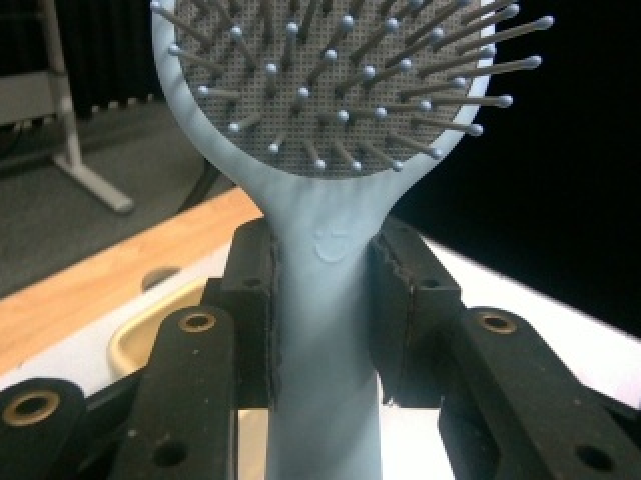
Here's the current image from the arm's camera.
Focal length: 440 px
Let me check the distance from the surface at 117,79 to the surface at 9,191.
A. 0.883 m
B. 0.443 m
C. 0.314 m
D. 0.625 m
A.

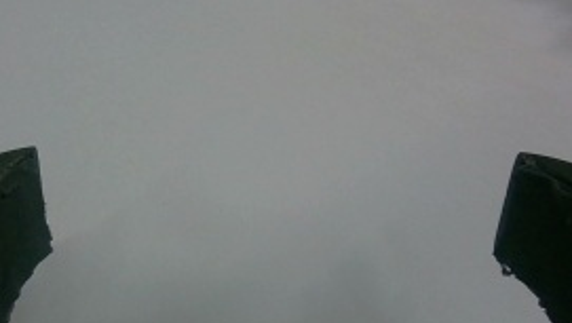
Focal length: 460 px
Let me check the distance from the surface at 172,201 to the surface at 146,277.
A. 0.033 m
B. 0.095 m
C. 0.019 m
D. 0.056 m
A.

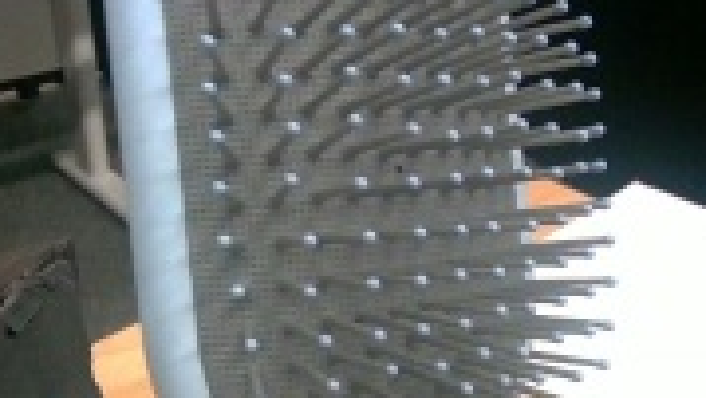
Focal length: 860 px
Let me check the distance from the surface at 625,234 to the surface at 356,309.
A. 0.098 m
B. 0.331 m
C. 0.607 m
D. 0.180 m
B.

